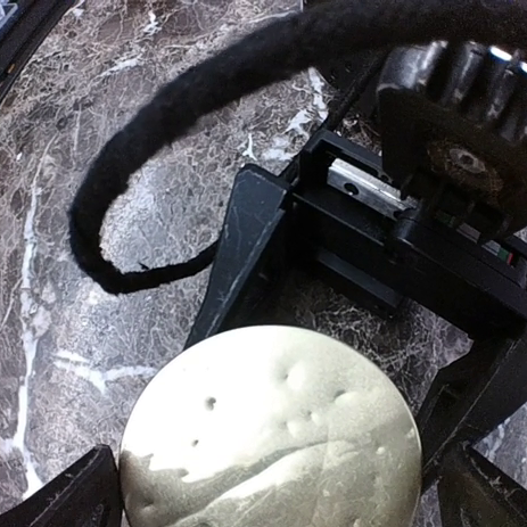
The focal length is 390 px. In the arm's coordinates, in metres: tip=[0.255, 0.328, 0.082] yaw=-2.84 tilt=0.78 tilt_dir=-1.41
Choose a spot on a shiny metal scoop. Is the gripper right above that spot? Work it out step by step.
Shiny metal scoop: at (271, 438)
Where the gripper would land: (280, 471)
Error right in the picture ~ -0.002 m
Error up in the picture ~ 0.009 m
Picture right, in the arm's axes = (cos(yaw), sin(yaw)) = (cos(-2.84), sin(-2.84)) = (-0.955, -0.297)
Picture up, in the arm's axes = (-sin(yaw), cos(yaw)) = (0.297, -0.955)
Move = error right * picture right + error up * picture up = -0.002 * (-0.955, -0.297) + 0.009 * (0.297, -0.955) = (0.005, -0.008) m
Goal = tip + move = (0.255, 0.328) + (0.005, -0.008) = (0.260, 0.320) m
Length of the move = sqrt(0.005**2 + (-0.008)**2) = 0.009 m
Lined up (within 0.02 m)? 0.009 < 0.02, so yes
